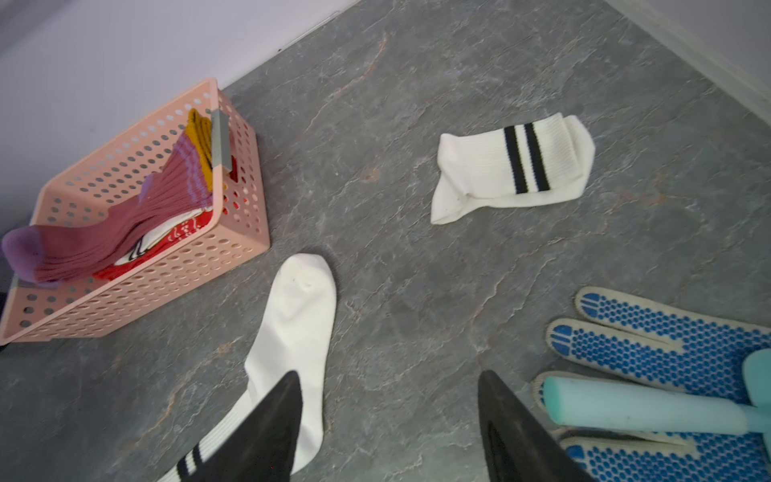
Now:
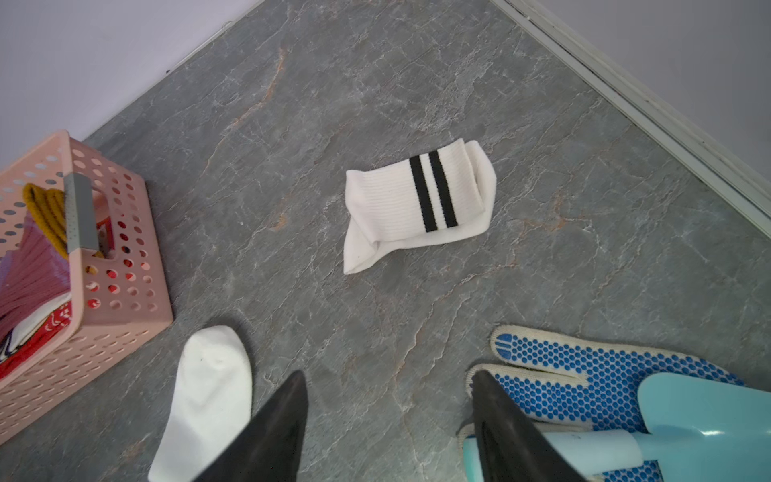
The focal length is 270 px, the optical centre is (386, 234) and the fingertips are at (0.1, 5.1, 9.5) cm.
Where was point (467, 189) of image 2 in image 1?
[564, 156]
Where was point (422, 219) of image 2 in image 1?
[513, 181]
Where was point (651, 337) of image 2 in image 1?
[761, 317]
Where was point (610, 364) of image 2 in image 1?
[711, 335]
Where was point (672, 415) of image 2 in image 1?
out of view
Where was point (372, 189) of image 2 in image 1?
[465, 152]
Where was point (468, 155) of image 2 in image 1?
[566, 127]
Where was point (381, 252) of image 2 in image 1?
[468, 207]
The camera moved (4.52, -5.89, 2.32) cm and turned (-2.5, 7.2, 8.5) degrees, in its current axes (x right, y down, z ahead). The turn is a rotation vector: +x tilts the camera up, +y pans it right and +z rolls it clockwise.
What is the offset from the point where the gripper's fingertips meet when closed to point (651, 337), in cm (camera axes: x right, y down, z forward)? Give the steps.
In image 1: (761, 317)
Lens distortion: small
With the camera's turn undone = (761, 317) rotated by (2.5, -7.2, -8.5) degrees = (680, 248)
Parallax in y = 248 − 337 = -89 px
Pixels from centre = 248 − 234 = 14 px
Depth = (focal length × move down − pixels from centre × move ahead) ÷ parallax = (270 × (-5.89) − 14 × 2.32) ÷ (-89) = (-1590.3 − 32.48) ÷ (-89) = -1622.78 ÷ (-89) = 18.2 cm
Right of the camera ≈ 17.9 cm
Down from the camera ≈ 6.5 cm
Offset = (right, down, depth) − fingertips = (17.9, 6.5, 18.2) − (0.1, 5.1, 9.5) = (17.8, 1.4, 8.7) cm
Is that point where the fingertips would close? no
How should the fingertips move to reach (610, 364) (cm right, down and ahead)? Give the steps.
In image 1: (711, 335)
Lens distortion: small
With the camera's turn undone = (711, 335) rotated by (2.5, -7.2, -8.5) degrees = (644, 270)
Parallax in y = 270 − 364 = -94 px
Pixels from centre = 270 − 234 = 36 px
Depth = (focal length × move down − pixels from centre × move ahead) ÷ parallax = (270 × (-5.89) − 36 × 2.32) ÷ (-94) = (-1590.3 − 83.52) ÷ (-94) = -1673.82 ÷ (-94) = 17.8 cm
Right of the camera ≈ 14.7 cm
Down from the camera ≈ 8.0 cm
Offset = (right, down, depth) − fingertips = (14.7, 8.0, 17.8) − (0.1, 5.1, 9.5) = (14.6, 2.9, 8.3) cm
Is that point where the fingertips would close? no
